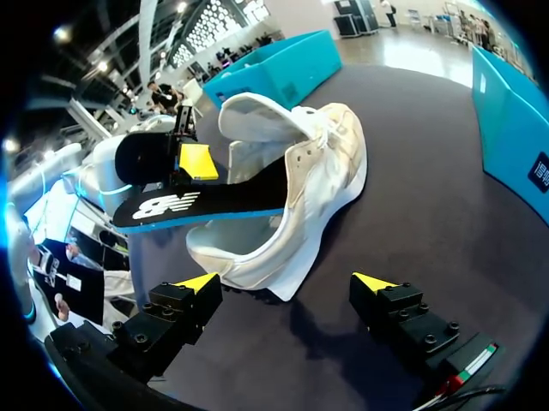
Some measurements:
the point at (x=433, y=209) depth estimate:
6.4 inches
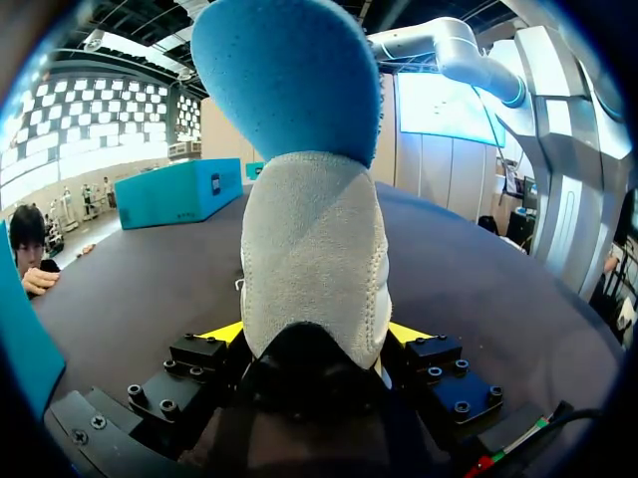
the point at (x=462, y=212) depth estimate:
88.4 inches
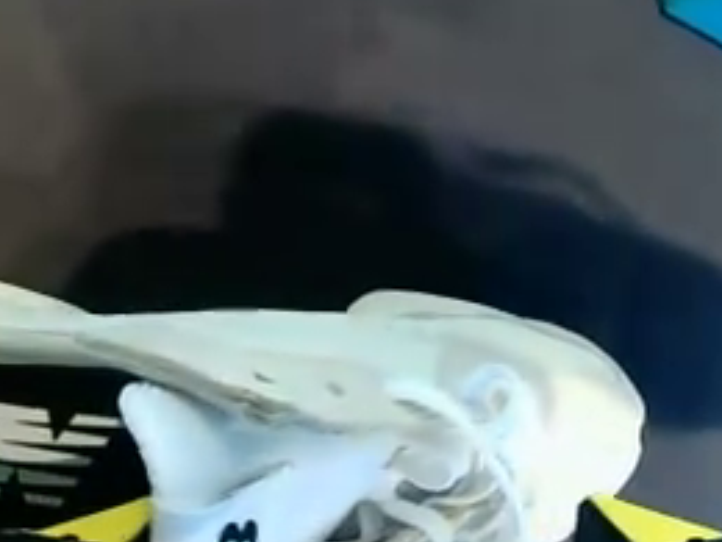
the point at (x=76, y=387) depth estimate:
5.7 inches
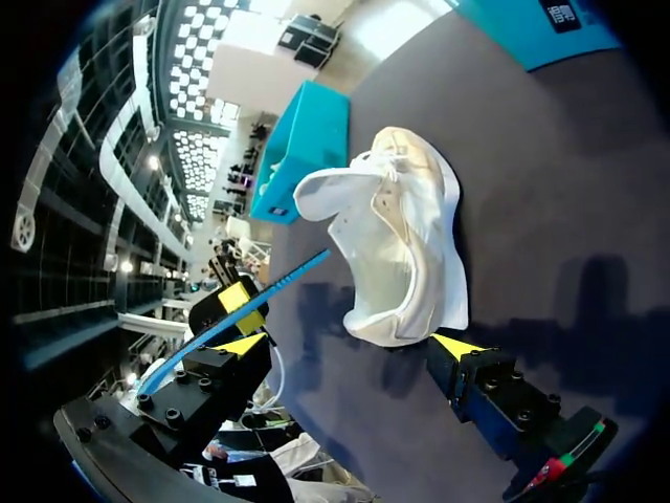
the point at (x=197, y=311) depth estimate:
9.0 inches
